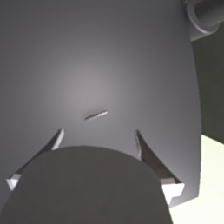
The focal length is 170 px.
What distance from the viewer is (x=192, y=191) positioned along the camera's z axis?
0.368 meters

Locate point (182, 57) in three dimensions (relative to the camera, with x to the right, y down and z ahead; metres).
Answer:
(0.141, -0.107, 0.314)

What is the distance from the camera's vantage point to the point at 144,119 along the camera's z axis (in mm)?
320

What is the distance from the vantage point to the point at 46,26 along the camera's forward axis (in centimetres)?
26.8

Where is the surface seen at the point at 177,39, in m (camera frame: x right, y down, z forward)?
(0.131, -0.143, 0.307)

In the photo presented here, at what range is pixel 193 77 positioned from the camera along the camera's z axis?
32.3 cm

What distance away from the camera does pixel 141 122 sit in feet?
1.049

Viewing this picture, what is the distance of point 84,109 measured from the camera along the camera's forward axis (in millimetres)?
301

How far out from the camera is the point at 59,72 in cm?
28.5

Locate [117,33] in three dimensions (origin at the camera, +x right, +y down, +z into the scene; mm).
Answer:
(11, -141, 289)

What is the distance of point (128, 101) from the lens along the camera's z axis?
31.0 centimetres

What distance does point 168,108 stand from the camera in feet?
1.063
